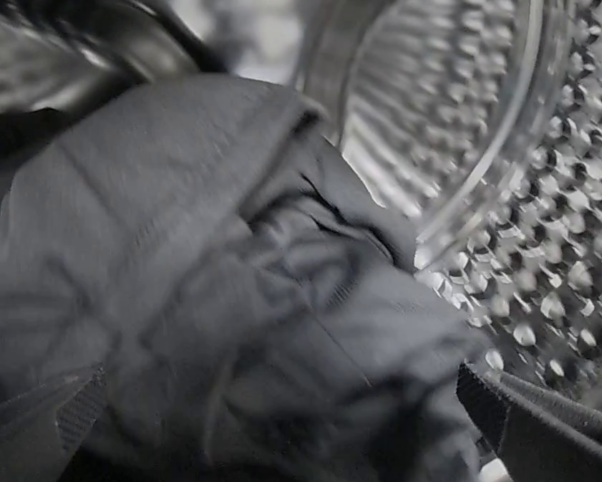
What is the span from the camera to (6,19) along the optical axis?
0.482ft

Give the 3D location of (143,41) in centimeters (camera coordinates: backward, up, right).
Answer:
(-16.0, 10.0, -8.0)

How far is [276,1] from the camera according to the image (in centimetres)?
15.6

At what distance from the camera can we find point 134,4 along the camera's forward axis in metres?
0.15

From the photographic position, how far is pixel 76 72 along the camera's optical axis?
171mm

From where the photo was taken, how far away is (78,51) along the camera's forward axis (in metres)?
0.16

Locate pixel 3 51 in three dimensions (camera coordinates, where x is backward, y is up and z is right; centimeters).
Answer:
(-15.6, 10.4, -17.1)

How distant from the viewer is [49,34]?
0.16m

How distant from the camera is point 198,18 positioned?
0.510 feet

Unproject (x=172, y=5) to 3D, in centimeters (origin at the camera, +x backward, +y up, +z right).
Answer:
(-15.1, 11.4, -6.2)

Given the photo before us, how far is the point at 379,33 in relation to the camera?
18.6 cm

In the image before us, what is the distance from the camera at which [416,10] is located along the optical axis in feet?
0.63

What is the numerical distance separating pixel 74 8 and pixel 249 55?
0.327 ft

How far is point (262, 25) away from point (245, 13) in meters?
0.01
